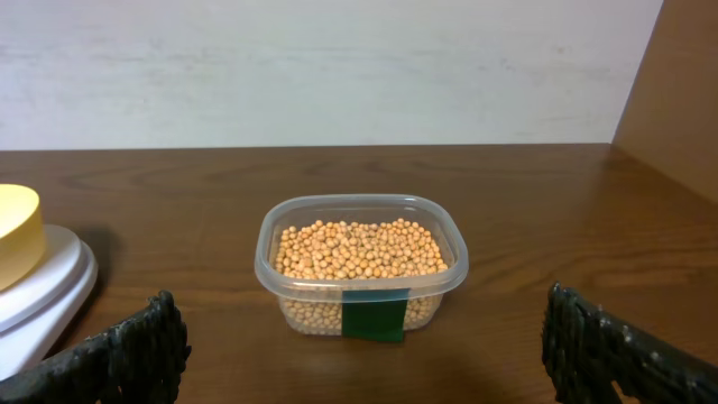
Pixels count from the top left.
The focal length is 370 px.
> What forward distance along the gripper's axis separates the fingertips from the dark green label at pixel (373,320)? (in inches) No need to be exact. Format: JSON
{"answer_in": 6}
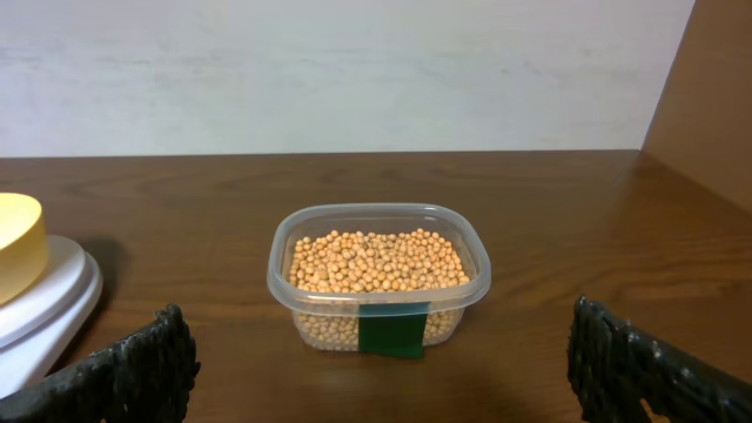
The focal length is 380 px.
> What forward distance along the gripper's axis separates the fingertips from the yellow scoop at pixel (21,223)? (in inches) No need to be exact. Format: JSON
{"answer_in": 7}
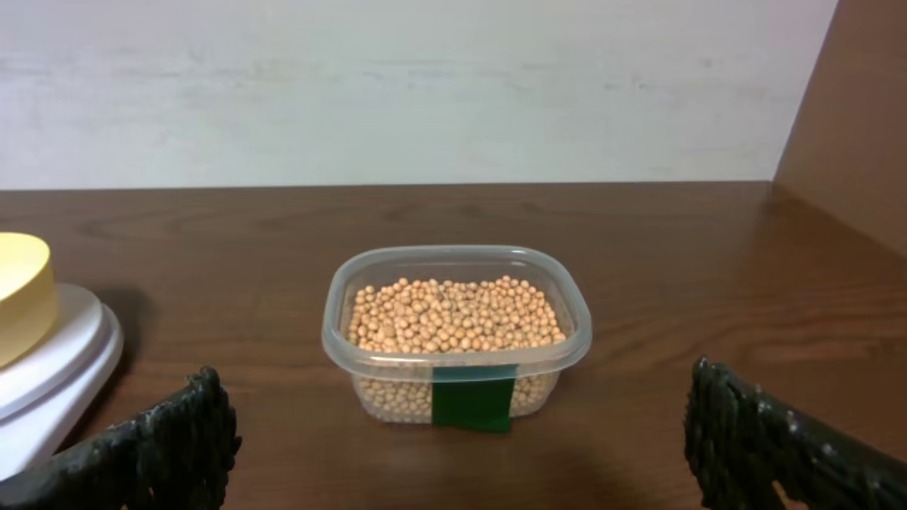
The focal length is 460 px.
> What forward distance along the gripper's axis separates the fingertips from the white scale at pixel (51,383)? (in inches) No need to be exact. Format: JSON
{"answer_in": 5}
